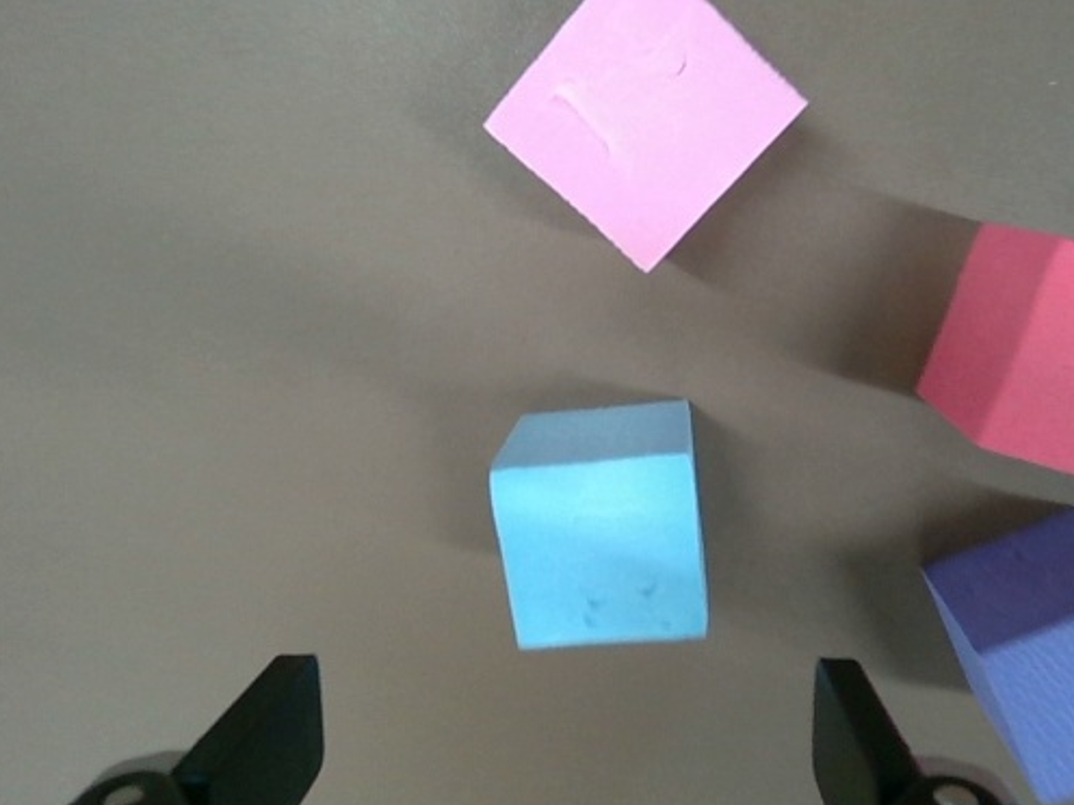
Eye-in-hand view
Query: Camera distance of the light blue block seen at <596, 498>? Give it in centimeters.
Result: Its depth is about 25cm.
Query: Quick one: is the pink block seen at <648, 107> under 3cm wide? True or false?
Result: False.
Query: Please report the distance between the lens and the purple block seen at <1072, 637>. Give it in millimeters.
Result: I'd say 251mm.
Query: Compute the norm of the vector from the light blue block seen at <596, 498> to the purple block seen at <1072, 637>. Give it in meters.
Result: Somewhere around 0.15m.
